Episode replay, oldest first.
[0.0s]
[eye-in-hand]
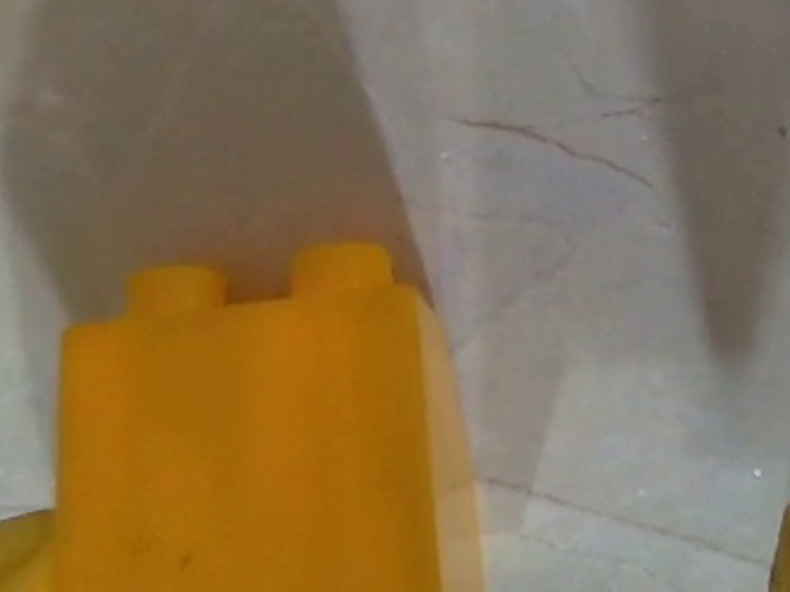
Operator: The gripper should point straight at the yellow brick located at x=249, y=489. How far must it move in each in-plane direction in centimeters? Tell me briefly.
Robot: About 1.5 cm to the left and 1.7 cm up.
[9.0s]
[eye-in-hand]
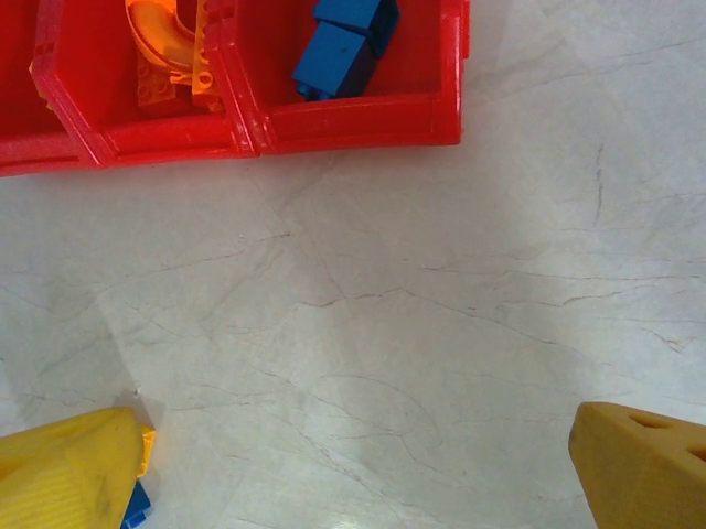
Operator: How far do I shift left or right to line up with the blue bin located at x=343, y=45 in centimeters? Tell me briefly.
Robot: 0.5 cm to the left or so.
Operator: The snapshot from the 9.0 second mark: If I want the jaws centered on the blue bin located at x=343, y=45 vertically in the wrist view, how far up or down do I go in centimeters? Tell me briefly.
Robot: Just 7.7 cm up.
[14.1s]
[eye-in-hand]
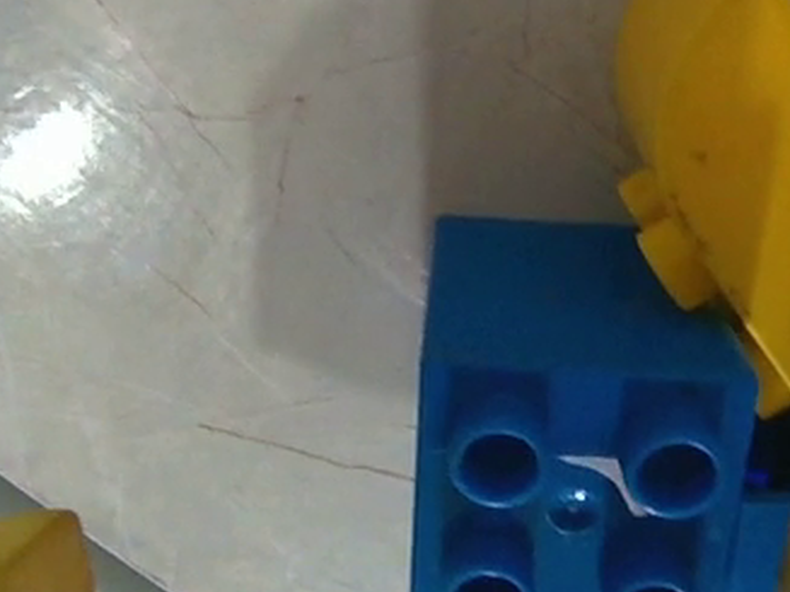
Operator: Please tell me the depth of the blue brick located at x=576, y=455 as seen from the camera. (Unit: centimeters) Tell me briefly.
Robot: Around 9.0 cm.
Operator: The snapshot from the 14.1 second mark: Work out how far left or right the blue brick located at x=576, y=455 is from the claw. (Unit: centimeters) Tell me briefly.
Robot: My estimate is 1.3 cm to the right.
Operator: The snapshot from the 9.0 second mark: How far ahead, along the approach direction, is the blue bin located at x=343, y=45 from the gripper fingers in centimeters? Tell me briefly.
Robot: It's 21.3 cm.
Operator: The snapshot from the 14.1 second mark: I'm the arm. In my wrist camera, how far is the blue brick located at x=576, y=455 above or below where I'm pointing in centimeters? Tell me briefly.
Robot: Offset is 1.1 cm up.
